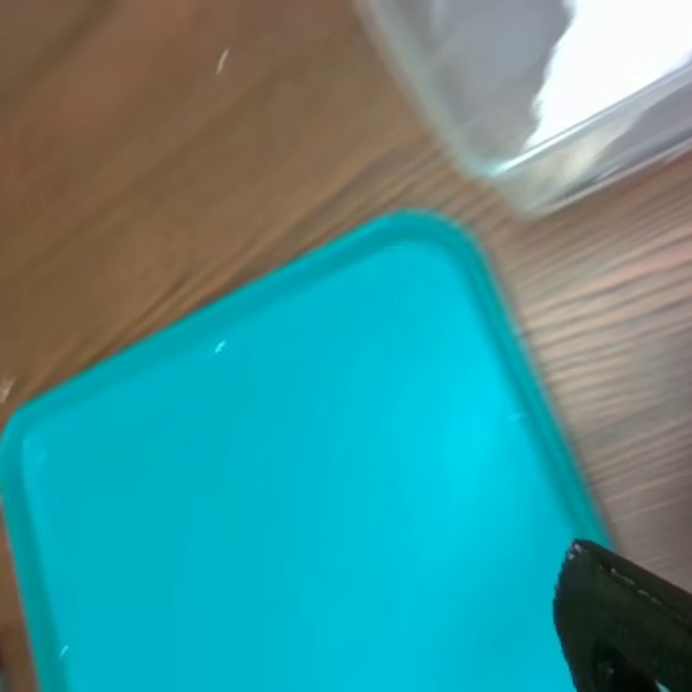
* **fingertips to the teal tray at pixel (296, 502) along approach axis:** 24.3 cm
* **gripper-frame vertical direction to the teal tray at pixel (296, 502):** down
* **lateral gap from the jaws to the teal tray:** right 2.4 cm
